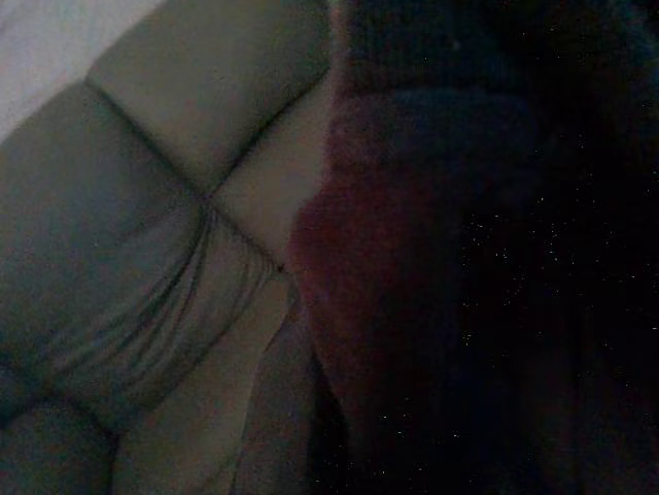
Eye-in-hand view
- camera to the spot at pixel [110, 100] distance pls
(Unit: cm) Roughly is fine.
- 83 cm.
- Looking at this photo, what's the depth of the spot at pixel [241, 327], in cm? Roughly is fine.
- 85 cm.
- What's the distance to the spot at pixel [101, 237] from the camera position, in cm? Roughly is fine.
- 78 cm.
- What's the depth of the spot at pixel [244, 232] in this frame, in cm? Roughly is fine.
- 92 cm.
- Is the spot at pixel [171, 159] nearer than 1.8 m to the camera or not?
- Yes.
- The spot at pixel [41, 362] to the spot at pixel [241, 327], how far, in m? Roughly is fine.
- 0.38 m.
